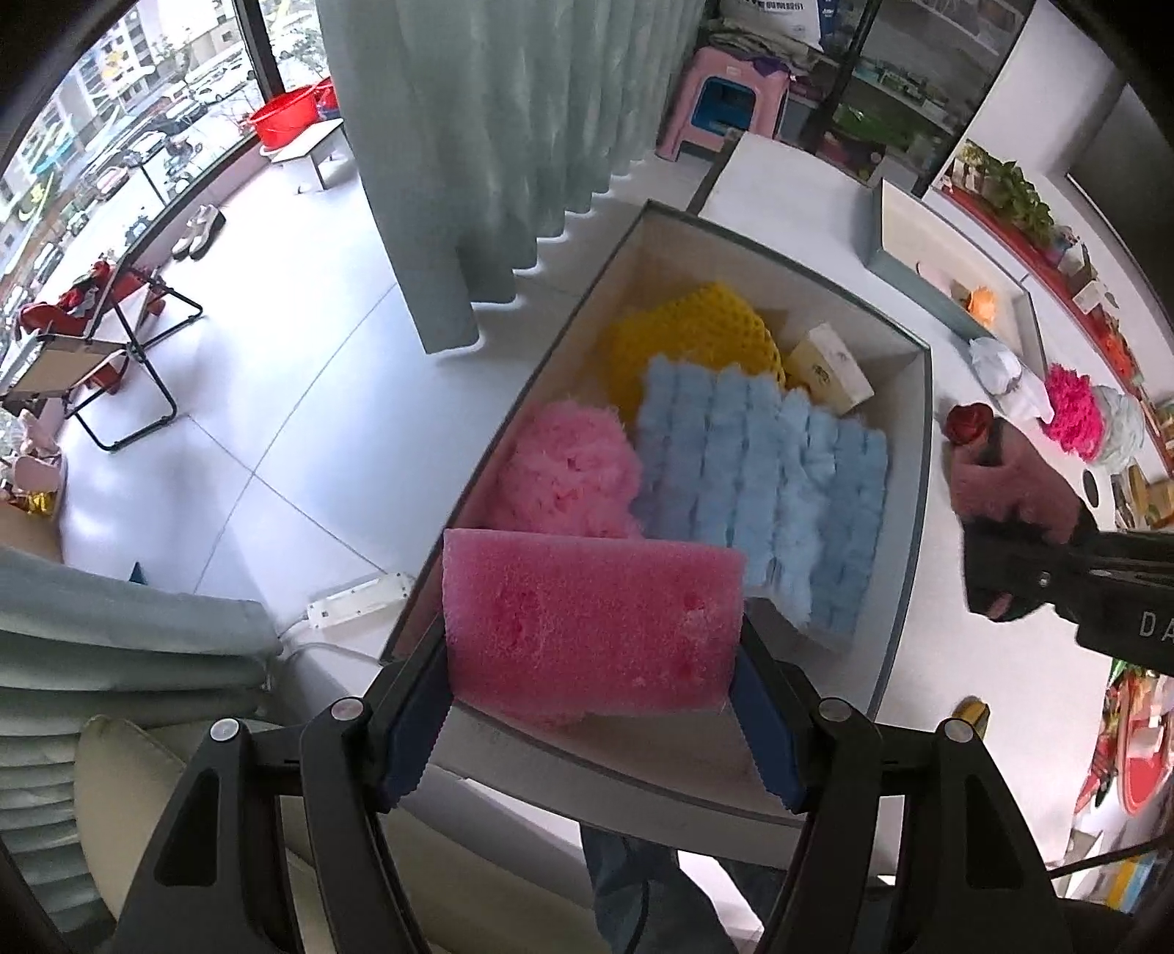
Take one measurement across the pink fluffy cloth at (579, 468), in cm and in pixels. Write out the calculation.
True size ≈ 6.1 cm
Opposite edges: (505, 462), (640, 474)
Apparent size = √((640 − 505)² + (474 − 462)²) = 136 px
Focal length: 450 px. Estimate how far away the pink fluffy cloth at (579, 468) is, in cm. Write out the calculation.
Depth = focal length × true size ÷ apparent size = 450 × 6.1 ÷ 136 = 20.2 cm
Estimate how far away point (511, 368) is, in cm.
91.6
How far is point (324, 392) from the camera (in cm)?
88.2
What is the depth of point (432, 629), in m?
0.099
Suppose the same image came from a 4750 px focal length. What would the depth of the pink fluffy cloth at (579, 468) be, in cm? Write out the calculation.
Depth = focal length × true size ÷ apparent size = 4750 × 6.1 ÷ 136 = 213.1 cm
